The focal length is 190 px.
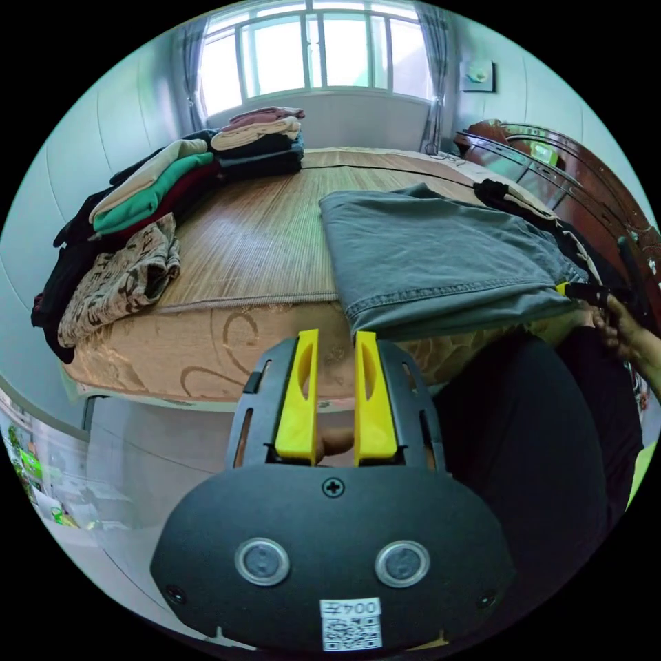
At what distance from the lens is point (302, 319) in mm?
216

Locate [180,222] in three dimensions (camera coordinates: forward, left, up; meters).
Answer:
(0.400, 0.444, 0.337)

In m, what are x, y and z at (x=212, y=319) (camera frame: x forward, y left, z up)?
(0.214, 0.150, 0.023)

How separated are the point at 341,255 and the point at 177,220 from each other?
0.541 metres

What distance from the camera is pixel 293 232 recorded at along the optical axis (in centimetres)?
29.9

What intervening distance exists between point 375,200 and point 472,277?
8.27 inches

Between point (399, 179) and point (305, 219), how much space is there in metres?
0.476

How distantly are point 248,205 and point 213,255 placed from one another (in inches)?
9.34

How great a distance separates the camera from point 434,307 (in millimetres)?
176

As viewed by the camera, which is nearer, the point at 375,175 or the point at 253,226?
the point at 253,226

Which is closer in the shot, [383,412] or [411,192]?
[383,412]

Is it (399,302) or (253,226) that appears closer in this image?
(399,302)

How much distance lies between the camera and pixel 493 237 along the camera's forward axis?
0.907 ft

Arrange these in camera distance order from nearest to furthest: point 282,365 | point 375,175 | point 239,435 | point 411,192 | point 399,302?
point 239,435, point 282,365, point 399,302, point 411,192, point 375,175

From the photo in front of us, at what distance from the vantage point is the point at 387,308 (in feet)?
0.584

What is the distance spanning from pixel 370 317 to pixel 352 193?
0.900 ft

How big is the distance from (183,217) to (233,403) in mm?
564

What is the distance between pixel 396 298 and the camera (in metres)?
0.182

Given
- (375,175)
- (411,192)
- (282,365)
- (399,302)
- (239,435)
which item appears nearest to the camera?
(239,435)

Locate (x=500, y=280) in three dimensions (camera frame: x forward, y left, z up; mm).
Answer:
(195, -225, 76)

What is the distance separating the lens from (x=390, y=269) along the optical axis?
20.9 cm

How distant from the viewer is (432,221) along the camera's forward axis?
11.22 inches

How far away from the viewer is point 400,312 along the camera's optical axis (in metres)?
0.174
